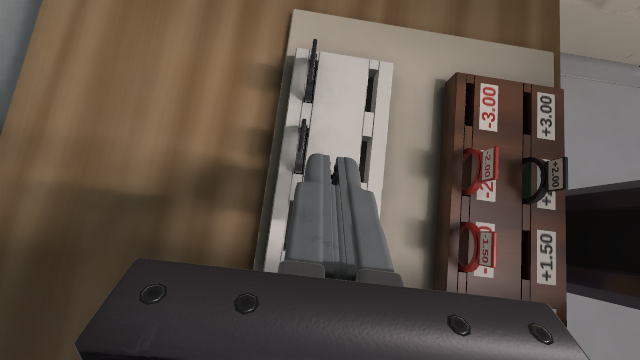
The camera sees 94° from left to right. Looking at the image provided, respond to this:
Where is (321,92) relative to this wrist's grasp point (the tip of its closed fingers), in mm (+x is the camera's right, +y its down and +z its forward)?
(-3, -72, 95)

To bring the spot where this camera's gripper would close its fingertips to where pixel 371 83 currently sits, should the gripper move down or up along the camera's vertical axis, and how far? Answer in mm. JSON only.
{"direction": "up", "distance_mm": 86}

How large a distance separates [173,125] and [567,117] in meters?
1.503

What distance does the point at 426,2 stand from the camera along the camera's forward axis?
30.1cm

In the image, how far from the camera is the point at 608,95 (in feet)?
4.108

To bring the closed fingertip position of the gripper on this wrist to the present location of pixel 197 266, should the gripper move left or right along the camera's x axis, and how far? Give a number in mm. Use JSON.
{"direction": "left", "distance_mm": 31}

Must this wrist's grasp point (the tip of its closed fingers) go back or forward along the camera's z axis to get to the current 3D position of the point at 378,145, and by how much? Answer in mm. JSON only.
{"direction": "forward", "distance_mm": 92}

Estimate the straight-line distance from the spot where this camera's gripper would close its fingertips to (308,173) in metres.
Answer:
0.027

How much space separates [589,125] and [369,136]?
145.5 centimetres

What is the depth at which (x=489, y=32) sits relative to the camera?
0.302 m

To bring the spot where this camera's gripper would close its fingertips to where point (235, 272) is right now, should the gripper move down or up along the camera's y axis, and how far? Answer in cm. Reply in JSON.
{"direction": "down", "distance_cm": 2.0}

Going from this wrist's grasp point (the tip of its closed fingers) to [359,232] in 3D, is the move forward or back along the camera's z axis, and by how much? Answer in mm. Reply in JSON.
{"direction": "back", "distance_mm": 57}

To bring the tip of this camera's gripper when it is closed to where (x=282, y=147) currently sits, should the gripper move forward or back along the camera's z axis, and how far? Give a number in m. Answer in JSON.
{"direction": "forward", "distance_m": 0.085}

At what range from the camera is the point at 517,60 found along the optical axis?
0.290 metres

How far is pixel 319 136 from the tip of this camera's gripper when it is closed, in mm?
96

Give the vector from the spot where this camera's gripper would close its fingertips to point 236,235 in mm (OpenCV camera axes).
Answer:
(-75, 47, 98)

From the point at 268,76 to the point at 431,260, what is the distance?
0.218 meters

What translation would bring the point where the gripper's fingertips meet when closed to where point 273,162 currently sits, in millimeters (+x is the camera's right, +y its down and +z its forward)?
(-44, -15, 102)

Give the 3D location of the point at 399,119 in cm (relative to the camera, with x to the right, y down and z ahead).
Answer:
(7.2, -5.5, 27.1)

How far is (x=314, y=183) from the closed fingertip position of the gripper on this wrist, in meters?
0.035
